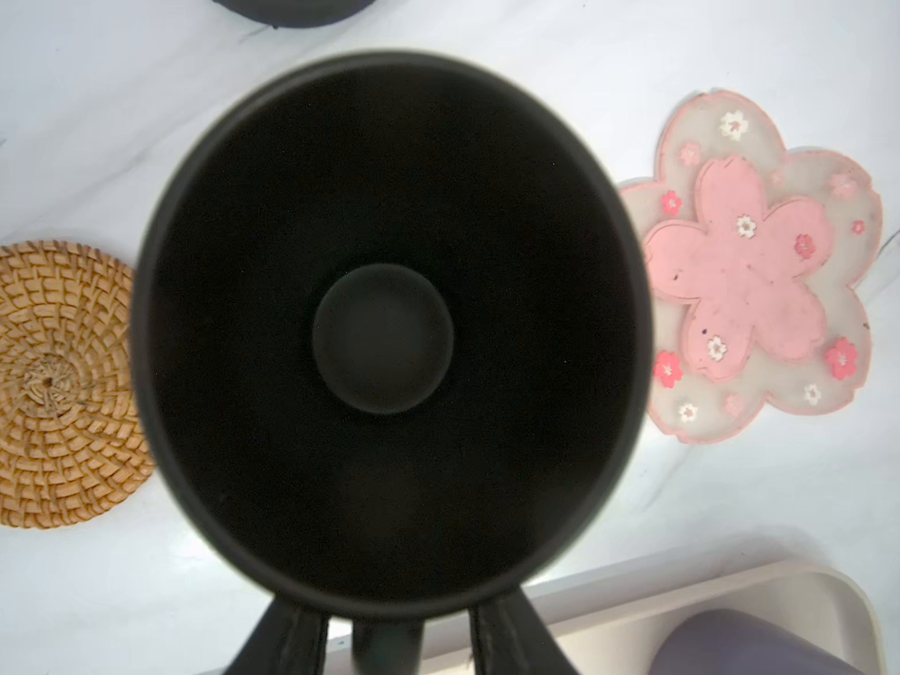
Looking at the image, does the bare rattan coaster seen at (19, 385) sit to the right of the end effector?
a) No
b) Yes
a
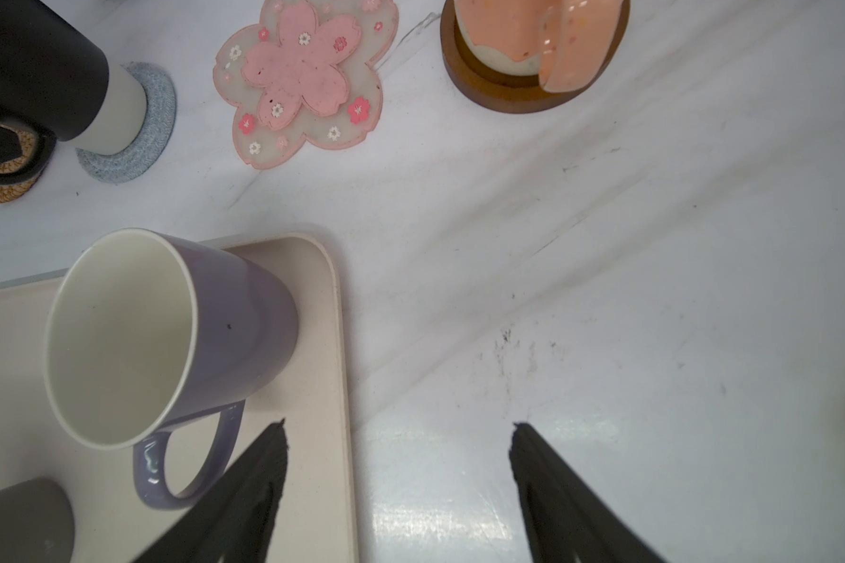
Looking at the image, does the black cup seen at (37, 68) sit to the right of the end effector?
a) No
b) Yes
a
